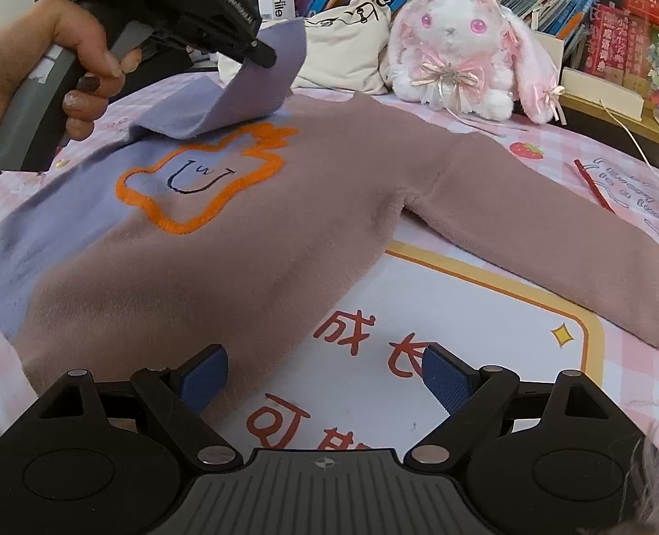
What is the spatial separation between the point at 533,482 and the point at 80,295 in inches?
10.02

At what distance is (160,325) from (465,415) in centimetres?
17.1

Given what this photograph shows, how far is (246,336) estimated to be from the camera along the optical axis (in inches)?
7.11

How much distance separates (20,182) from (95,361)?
450 millimetres

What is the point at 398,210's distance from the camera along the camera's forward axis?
0.764ft

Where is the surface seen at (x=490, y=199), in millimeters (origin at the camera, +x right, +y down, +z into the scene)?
(124, -52, 256)

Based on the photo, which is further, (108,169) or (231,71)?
(231,71)

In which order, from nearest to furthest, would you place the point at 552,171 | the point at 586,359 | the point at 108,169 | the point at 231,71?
the point at 586,359, the point at 552,171, the point at 108,169, the point at 231,71

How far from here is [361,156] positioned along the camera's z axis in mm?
305

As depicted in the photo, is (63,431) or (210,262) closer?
(63,431)

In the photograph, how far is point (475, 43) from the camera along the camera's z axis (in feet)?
1.04

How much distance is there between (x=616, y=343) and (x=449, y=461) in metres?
0.18

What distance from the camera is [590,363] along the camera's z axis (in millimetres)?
155

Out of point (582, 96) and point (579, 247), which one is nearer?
point (579, 247)

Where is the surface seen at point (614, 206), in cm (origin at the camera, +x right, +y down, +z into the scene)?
(25.7, -5.3, 24.9)

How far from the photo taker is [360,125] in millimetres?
356

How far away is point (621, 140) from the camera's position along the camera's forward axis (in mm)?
336

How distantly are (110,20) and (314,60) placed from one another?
406mm

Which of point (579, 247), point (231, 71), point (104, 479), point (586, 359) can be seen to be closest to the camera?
point (104, 479)

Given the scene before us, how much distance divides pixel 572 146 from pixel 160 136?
1.591ft

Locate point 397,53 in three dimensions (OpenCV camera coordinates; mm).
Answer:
(88, -273, 400)

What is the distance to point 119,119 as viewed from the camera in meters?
0.50

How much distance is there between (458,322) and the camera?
0.606ft
